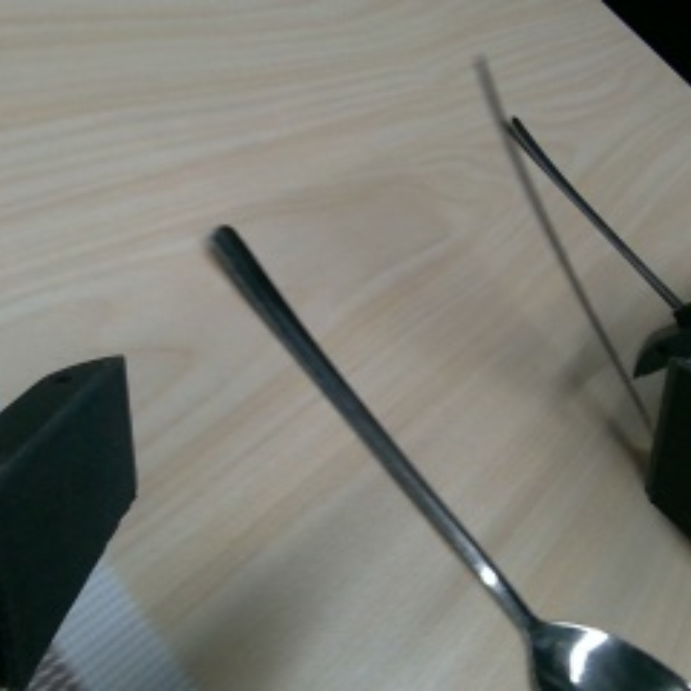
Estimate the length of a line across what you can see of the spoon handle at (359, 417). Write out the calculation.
Real size ≈ 13.2 cm
Edges: (217, 234), (526, 632)
Size in pixels = sqrt((526 - 217)^2 + (632 - 234)^2) = 504 px
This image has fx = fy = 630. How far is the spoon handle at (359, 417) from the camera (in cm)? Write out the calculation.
Depth = focal length * real size / size in pixels = 630 * 13.2 / 504 = 16.5 cm
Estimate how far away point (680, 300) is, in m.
0.27
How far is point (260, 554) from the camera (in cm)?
13.7
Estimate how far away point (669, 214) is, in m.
0.32
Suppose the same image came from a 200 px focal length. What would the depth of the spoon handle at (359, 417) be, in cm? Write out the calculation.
Depth = focal length * real size / size in pixels = 200 * 13.2 / 504 = 5.2 cm
